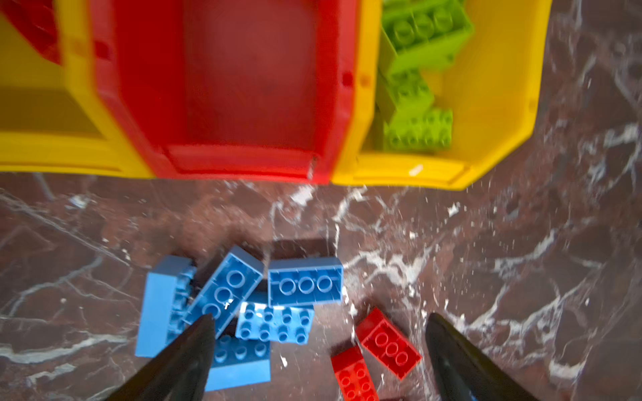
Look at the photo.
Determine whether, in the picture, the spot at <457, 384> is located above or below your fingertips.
Below.
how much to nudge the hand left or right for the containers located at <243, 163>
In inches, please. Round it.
Left: 2in.
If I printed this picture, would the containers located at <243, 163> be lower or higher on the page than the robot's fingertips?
Higher.
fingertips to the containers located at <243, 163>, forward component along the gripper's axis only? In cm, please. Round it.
9cm.
